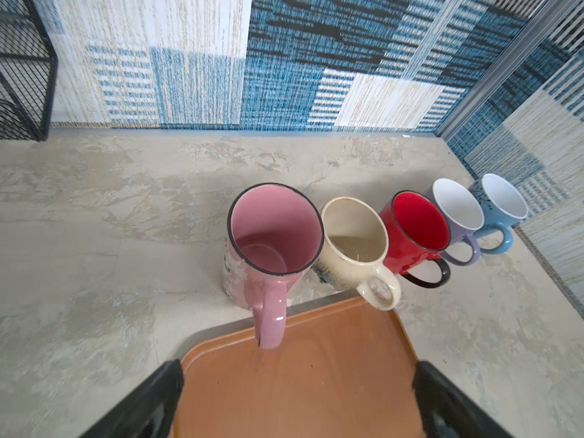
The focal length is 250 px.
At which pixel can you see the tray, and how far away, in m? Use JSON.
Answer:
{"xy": [303, 410], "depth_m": 0.250}

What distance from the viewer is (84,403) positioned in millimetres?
215

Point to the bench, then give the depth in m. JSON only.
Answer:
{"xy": [75, 227], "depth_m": 0.281}

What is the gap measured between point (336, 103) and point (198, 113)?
265 millimetres

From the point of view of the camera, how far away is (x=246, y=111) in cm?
44.1

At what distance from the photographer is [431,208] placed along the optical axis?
0.34m

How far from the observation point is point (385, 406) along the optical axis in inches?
10.73

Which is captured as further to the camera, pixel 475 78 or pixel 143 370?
pixel 475 78

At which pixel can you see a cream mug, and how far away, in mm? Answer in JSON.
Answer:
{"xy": [352, 234], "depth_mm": 321}

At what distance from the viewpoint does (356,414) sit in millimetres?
261

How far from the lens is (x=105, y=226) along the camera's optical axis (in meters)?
0.29

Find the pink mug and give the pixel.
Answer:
(276, 227)

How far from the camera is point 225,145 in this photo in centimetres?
40.5

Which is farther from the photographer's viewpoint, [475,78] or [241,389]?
[475,78]

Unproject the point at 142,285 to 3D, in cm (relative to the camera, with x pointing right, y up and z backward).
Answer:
(-16.0, -6.7, -27.0)

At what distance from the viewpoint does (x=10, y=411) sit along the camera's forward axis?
7.94 inches

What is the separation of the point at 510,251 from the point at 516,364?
0.21 m

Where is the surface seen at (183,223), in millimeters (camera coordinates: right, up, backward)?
(-138, -4, -319)

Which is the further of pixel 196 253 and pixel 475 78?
pixel 475 78

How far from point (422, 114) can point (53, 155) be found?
0.71m

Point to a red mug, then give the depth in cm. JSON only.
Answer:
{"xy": [416, 223], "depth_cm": 36.1}

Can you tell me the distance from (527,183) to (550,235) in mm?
110
